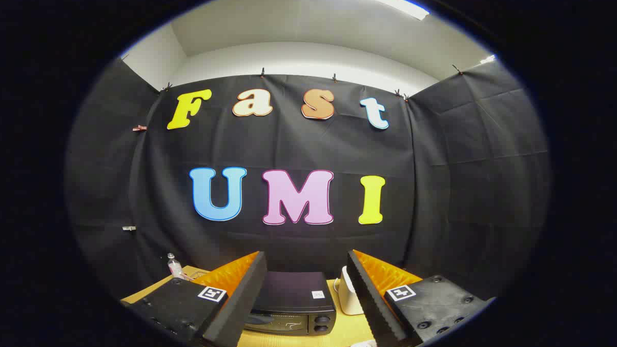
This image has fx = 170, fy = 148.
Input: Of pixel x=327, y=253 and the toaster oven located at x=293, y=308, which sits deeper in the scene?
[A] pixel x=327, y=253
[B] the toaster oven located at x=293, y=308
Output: A
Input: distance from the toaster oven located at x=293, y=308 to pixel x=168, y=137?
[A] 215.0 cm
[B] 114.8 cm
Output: B
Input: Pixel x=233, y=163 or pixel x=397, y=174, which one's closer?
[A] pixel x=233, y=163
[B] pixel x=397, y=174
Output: A
